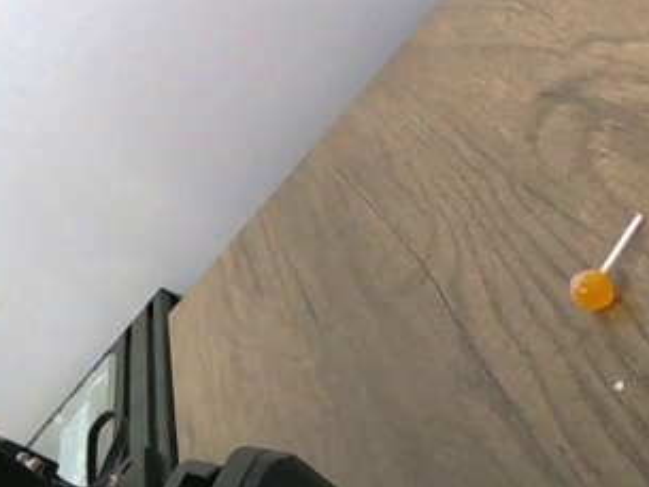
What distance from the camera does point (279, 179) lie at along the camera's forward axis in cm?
67.7

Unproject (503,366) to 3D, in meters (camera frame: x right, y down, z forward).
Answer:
(0.067, 0.046, 0.305)

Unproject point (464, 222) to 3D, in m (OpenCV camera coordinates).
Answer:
(0.066, -0.009, 0.388)

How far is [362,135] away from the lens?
1.804ft

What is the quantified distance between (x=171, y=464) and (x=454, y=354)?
220mm

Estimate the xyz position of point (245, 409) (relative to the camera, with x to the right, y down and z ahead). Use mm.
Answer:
(-42, 90, 447)

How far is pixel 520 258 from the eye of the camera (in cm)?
33.8

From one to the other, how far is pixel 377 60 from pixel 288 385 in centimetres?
31.7

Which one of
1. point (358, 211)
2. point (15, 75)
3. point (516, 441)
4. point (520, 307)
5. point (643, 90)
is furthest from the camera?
point (15, 75)

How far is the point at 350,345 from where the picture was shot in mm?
403

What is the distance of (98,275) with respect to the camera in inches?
26.78

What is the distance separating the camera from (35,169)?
0.638 metres

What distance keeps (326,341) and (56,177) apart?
1.026 ft

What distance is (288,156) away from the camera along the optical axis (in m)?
0.670

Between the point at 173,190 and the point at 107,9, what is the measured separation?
138 millimetres

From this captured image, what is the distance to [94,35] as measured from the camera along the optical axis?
1.994ft

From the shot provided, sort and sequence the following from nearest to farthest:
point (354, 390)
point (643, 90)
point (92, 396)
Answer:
point (643, 90) → point (354, 390) → point (92, 396)

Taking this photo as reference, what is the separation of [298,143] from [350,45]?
0.084 metres

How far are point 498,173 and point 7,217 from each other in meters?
0.412

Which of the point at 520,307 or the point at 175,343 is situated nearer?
the point at 520,307

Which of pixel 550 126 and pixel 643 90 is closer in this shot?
pixel 643 90

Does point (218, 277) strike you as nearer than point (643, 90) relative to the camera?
No

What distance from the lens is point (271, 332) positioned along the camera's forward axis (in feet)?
1.576
